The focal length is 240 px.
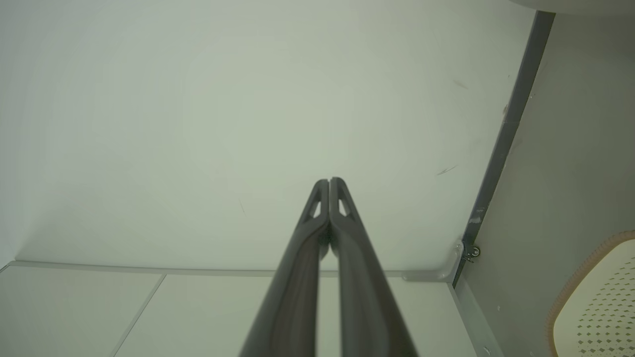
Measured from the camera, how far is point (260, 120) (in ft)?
2.33

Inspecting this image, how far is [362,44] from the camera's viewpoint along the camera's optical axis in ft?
1.95

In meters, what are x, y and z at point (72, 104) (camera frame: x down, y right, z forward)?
(-0.267, -0.710, 0.685)

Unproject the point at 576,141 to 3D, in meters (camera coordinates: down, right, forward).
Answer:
(-0.123, 0.572, 0.523)

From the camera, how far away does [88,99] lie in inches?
26.70

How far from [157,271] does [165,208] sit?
0.38m

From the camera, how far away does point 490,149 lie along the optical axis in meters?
0.74

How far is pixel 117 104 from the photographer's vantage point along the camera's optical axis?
2.251 ft

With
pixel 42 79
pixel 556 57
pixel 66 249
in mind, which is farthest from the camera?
pixel 66 249

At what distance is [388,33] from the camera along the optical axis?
22.87 inches

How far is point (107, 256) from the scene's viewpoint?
1.08 meters

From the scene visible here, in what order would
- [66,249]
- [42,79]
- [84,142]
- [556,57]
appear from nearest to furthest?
1. [556,57]
2. [42,79]
3. [84,142]
4. [66,249]

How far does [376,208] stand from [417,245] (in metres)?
0.26

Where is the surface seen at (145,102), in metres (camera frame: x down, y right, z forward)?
(-0.263, -0.483, 0.683)

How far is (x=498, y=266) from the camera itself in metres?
0.80

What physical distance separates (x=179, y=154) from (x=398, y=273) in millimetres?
964

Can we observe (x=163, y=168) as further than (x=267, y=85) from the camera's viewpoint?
Yes

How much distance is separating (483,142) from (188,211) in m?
1.01

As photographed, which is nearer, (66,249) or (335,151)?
(335,151)

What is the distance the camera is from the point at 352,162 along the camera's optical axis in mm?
783

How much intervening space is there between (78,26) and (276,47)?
19.45 inches

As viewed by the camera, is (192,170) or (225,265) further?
(225,265)

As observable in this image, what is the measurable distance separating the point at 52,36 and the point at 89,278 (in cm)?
94.5
